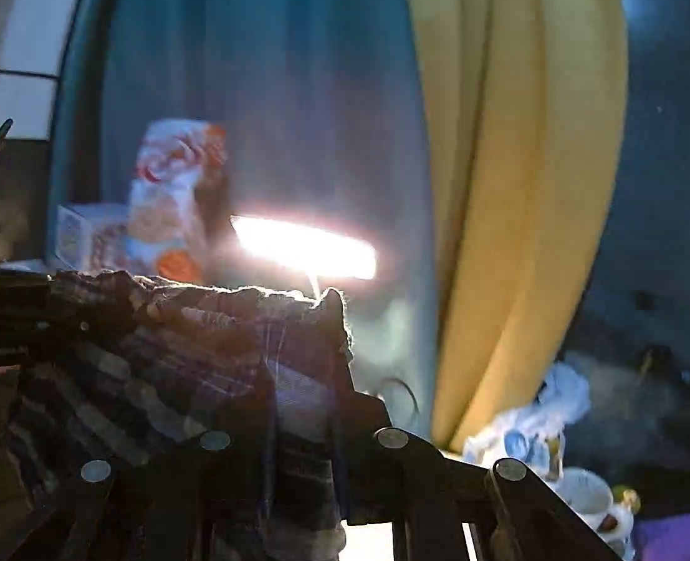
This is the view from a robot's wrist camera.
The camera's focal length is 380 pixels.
Comparing the spot at pixel x=543, y=333 and the spot at pixel x=172, y=146, the smaller distance from the camera belongs to the spot at pixel x=543, y=333.
Between the spot at pixel x=436, y=14 and the spot at pixel x=438, y=321, the lens is nearest to the spot at pixel x=436, y=14.
The camera sees the spot at pixel x=133, y=245 at a depth of 55.1 cm.
In the comparison between the spot at pixel x=90, y=503 and the spot at pixel x=474, y=5, the closer to the camera is the spot at pixel x=90, y=503.
Straight-line distance, the spot at pixel x=133, y=245 to the spot at pixel x=90, y=503: 58.8 cm.
From the spot at pixel x=172, y=146 to the spot at pixel x=474, y=5 it is 50.1 cm.
